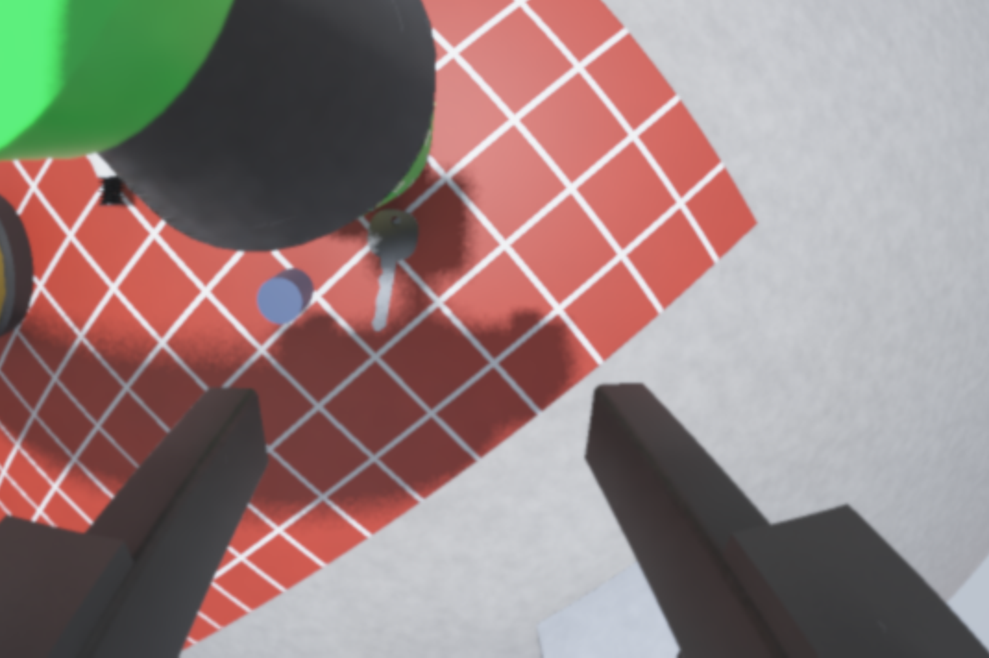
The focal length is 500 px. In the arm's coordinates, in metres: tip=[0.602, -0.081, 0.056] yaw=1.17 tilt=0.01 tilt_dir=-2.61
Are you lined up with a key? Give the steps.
Key: pixel (390, 252)
Going straight down, the gripper lands at: (427, 301)
Offset right in the picture ≈ -0.016 m
Offset up in the picture ≈ 0.023 m
Picture right, in the arm's axes = (cos(yaw), sin(yaw)) = (cos(1.17), sin(1.17)) = (0.390, 0.921)
Picture up, in the arm's axes = (-sin(yaw), cos(yaw)) = (-0.921, 0.390)
Move = offset right × picture right + offset up × picture up = -0.016 × (0.390, 0.921) + 0.023 × (-0.921, 0.390) = (-0.027, -0.006) m
New position = tip + move = (0.602, -0.081) + (-0.027, -0.006) = (0.575, -0.087) m
Distance to move = √((-0.027)² + (-0.006)²) = 0.028 m
Lined up (within 0.02 m)? 0.028 ≥ 0.02, so no
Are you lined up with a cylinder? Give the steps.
Cylinder: pixel (285, 296)
Going straight down, the gripper lands at: (427, 301)
Offset right in the picture ≈ -0.059 m
Offset up in the picture ≈ 0.009 m
Picture right, in the arm's axes = (cos(yaw), sin(yaw)) = (cos(1.17), sin(1.17)) = (0.390, 0.921)
Picture up, in the arm's axes = (-sin(yaw), cos(yaw)) = (-0.921, 0.390)
Move = offset right × picture right + offset up × picture up = -0.059 × (0.390, 0.921) + 0.009 × (-0.921, 0.390) = (-0.031, -0.051) m
New position = tip + move = (0.602, -0.081) + (-0.031, -0.051) = (0.571, -0.132) m
Distance to move = √((-0.031)² + (-0.051)²) = 0.060 m
Lined up (within 0.02 m)? 0.060 ≥ 0.02, so no
